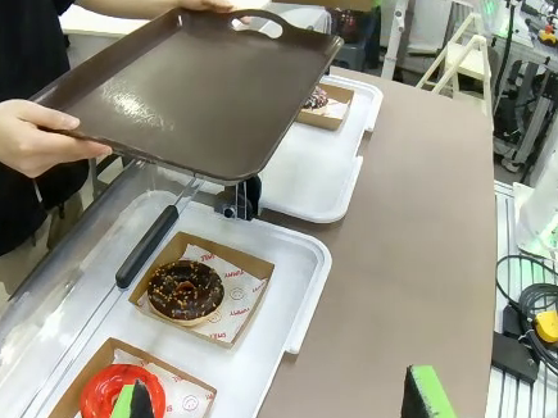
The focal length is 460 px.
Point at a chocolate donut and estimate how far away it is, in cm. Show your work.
Pixel: (184, 291)
Opposite edges: (153, 275), (217, 307)
Size in pixels = sqrt((217 - 153)^2 + (307 - 275)^2) = 72 px
True size: about 9.1 cm
Distance from the camera = focal length * true size / size in pixels = 460 * 9.1 / 72 = 58.1 cm
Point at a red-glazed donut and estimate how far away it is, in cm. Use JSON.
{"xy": [99, 395], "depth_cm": 46.2}
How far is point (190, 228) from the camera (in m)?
0.638
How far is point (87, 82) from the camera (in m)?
0.548
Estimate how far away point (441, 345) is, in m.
0.553
